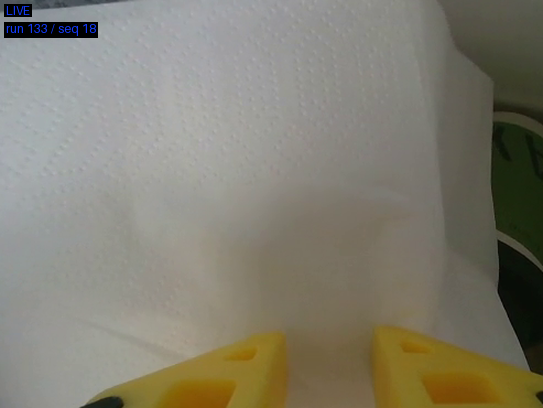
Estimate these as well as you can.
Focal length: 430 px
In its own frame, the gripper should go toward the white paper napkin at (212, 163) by 23 mm left and 40 mm up.
